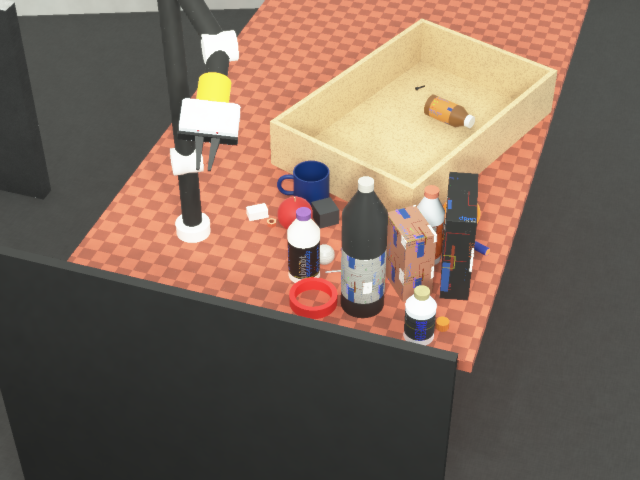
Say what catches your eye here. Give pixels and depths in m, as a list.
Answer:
- ball [326,254]: 2.381 m
- bottle [303,247]: 2.296 m

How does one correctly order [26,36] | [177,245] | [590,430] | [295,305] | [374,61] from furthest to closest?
[26,36], [590,430], [374,61], [177,245], [295,305]

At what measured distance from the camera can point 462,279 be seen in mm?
2289

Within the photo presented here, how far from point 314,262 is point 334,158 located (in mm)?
298

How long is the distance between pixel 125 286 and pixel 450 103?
1.115 meters

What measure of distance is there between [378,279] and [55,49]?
270.2cm

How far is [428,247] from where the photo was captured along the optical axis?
2250mm

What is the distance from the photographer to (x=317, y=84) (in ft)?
9.644

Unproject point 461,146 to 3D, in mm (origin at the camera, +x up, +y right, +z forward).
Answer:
(207, 313, 2528)

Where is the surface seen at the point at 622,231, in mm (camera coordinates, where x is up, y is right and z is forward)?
(27, 970, 3671)

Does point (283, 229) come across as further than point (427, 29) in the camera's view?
No

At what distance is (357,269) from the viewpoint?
2.205 meters

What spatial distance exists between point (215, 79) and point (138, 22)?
8.997 feet

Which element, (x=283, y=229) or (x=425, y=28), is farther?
(x=425, y=28)

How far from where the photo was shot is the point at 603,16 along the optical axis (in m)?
4.720

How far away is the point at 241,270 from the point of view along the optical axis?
2.396m

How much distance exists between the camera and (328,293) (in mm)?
2336

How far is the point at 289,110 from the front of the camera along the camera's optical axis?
2636 millimetres
